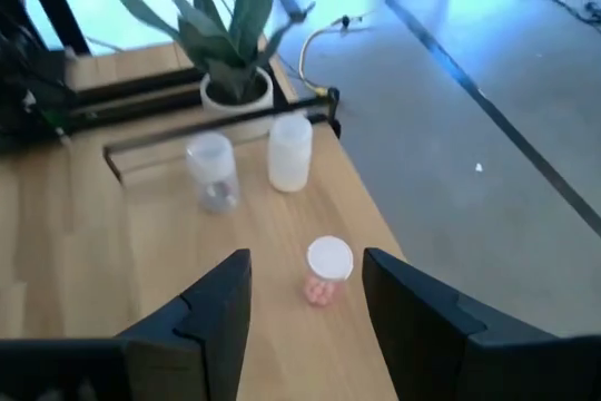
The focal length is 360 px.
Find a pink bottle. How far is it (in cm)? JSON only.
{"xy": [329, 255], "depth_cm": 20.9}
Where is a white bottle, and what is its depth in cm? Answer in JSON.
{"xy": [292, 129], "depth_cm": 26.3}
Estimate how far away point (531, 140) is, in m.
1.719
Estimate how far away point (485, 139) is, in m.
1.723
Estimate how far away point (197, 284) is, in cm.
8.0
